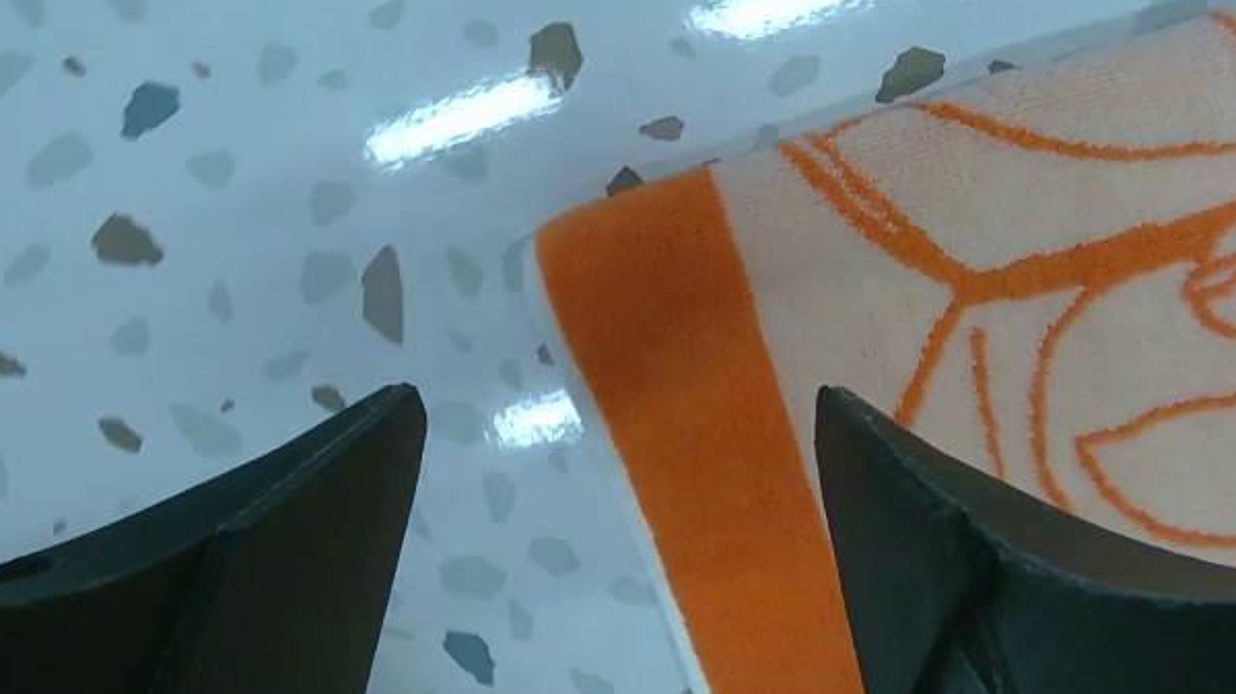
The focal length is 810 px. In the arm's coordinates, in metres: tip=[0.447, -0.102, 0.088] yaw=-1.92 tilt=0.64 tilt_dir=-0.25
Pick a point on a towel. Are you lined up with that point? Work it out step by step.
Towel: pixel (1047, 260)
Spot straight below the gripper: (644, 309)
Error right in the picture ~ 0.103 m
Error up in the picture ~ 0.015 m
Picture right, in the arm's axes = (cos(yaw), sin(yaw)) = (cos(-1.92), sin(-1.92)) = (-0.342, -0.940)
Picture up, in the arm's axes = (-sin(yaw), cos(yaw)) = (0.940, -0.342)
Move = error right * picture right + error up * picture up = 0.103 * (-0.342, -0.940) + 0.015 * (0.940, -0.342) = (-0.021, -0.102) m
Target = tip + move = (0.447, -0.102) + (-0.021, -0.102) = (0.426, -0.204) m
Length of the move = sqrt((-0.021)**2 + (-0.102)**2) = 0.104 m
Lined up (within 0.02 m)? 0.104 >= 0.02, so no
